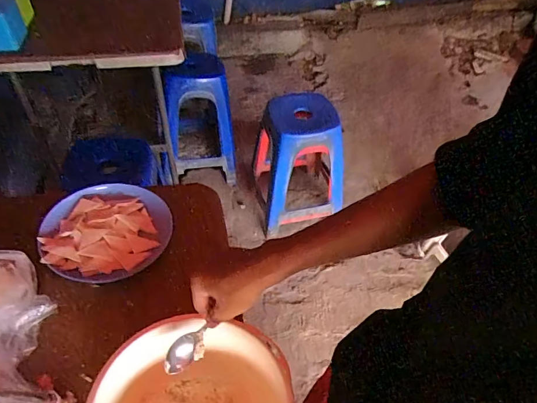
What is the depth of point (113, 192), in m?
0.732
